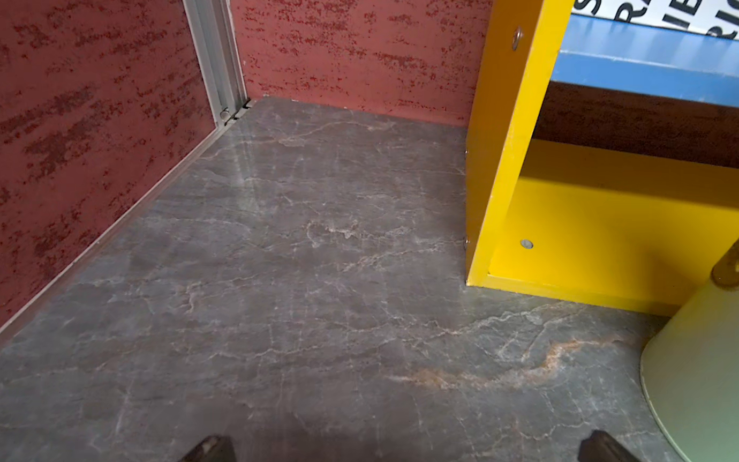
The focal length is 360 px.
Distance of the spot at [1, 300] relative to the spot at [191, 105]? (in cm) Roughly is fine.
=> The real-world distance between the spot at [191, 105] and the spot at [1, 300] is approximately 25 cm.
Looking at this photo, what's the depth of the spot at [191, 105]? (in cm) Roughly is fine.
=> The scene depth at the spot at [191, 105] is 45 cm.
is the spot at [1, 300] closer than 10 cm to the camera
True or false?
=> False.
